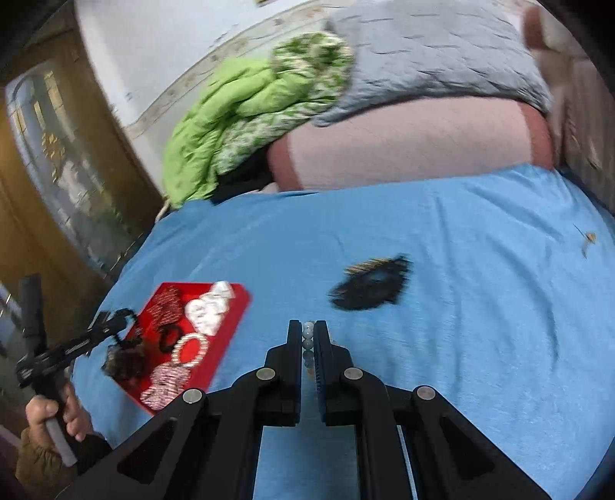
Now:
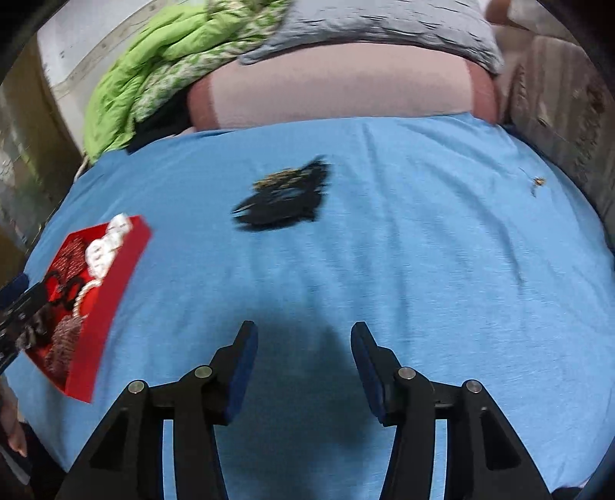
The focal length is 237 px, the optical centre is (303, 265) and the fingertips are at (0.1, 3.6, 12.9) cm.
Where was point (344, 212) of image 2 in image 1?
[419, 297]
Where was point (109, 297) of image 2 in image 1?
[215, 355]
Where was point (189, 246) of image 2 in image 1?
[288, 316]
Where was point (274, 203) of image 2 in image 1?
[363, 290]
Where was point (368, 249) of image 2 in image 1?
[436, 331]
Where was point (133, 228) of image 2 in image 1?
[236, 296]
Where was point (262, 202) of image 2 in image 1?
[353, 288]
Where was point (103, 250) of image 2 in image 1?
[207, 311]
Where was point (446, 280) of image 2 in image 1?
[493, 358]
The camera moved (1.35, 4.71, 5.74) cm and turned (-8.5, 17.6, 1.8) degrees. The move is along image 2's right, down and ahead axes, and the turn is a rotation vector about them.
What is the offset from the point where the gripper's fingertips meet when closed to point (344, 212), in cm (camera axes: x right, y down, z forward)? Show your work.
In image 1: (419, 297)
Lens distortion: too large to triangulate
Depth by eye ≈ 23.8 cm
Right of the camera = (x - centre x) · depth / focal length = (344 - 303) · 23.8 / 237 = 4.1 cm
Down from the camera = (y - centre y) · depth / focal length = (212 - 265) · 23.8 / 237 = -5.3 cm
From the fingertips = (right, down, depth) - fingertips = (4.1, -5.3, 23.8) - (0.1, 3.6, 12.9) = (4.0, -8.9, 10.9) cm
Between the fingers? no
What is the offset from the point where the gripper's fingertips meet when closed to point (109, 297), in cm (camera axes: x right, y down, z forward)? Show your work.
In image 1: (215, 355)
Lens distortion: too large to triangulate
Depth by eye ≈ 19.0 cm
Right of the camera ≈ -20.9 cm
Down from the camera ≈ 3.5 cm
From the fingertips = (right, down, depth) - fingertips = (-20.9, 3.5, 19.0) - (0.1, 3.6, 12.9) = (-21.0, -0.1, 6.1) cm
Between the fingers? no
